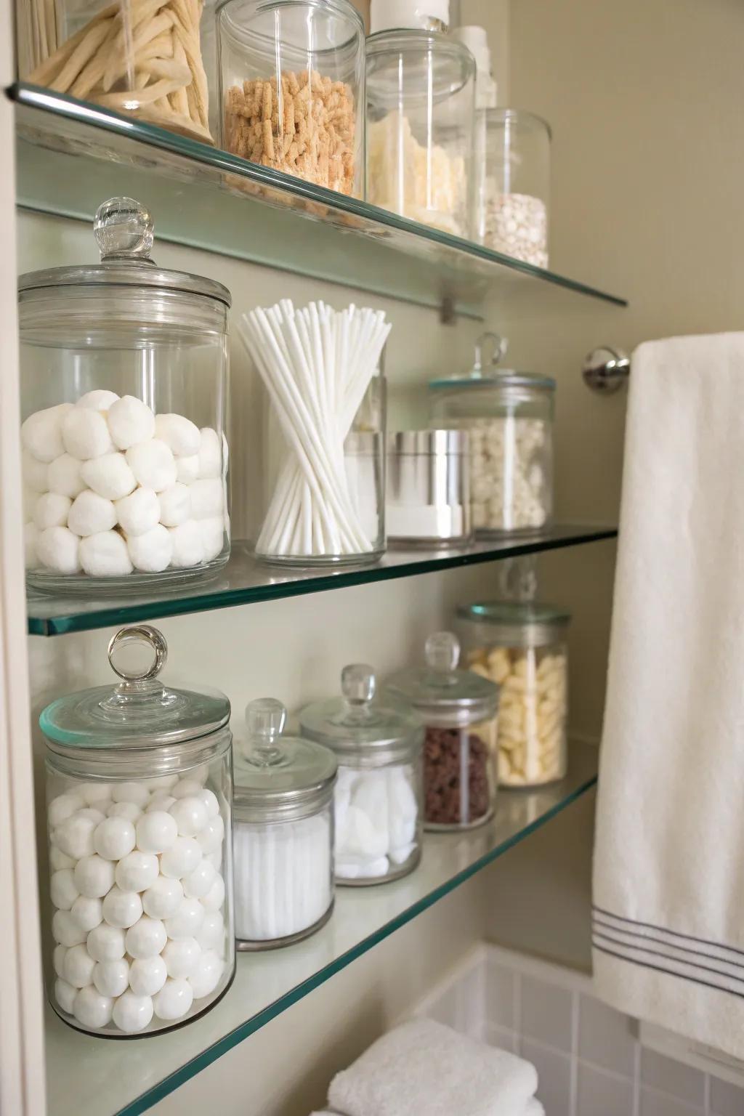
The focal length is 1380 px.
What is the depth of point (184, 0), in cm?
74.5
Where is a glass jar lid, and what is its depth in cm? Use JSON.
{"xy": [125, 258], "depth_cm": 73.9}
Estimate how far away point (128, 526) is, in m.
0.705
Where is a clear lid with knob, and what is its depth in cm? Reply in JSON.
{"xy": [446, 686], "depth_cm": 105.6}
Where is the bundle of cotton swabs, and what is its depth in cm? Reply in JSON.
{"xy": [314, 418], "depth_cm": 84.6}
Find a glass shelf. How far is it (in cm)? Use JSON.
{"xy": [258, 209], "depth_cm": 82.4}
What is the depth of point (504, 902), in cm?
129.7
